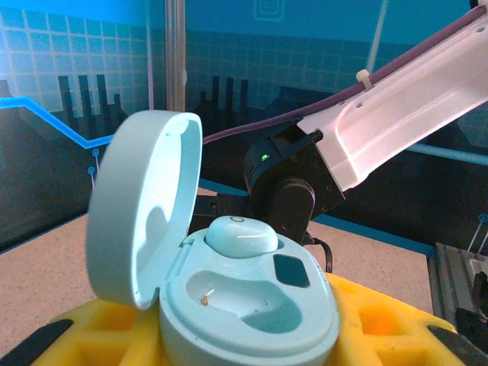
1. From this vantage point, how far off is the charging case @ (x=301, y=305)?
Approximately 0.061 m.
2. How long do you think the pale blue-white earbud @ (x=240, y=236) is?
Approximately 0.020 m.
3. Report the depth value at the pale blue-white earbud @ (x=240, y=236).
Approximately 0.081 m.
